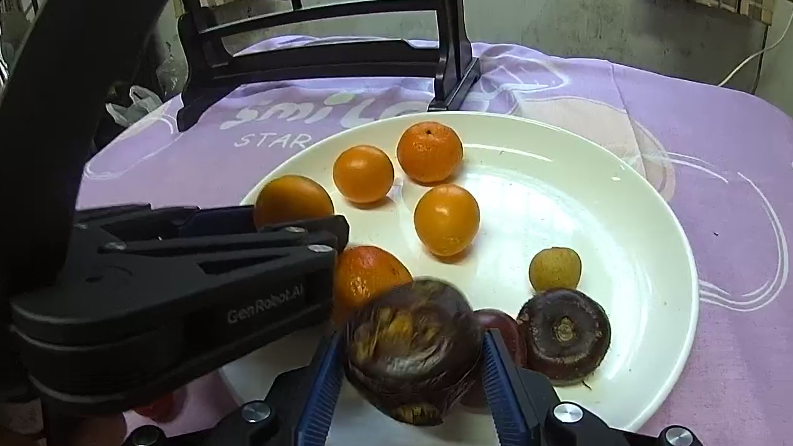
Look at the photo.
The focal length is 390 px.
From the camera's own point of view, is the white plate @ <545, 186> toward its right or left?
=> Right
For the white plate @ <545, 186> to come late in a sideways sweep across the picture, which side should the sweep start on, right or left?
=> Left
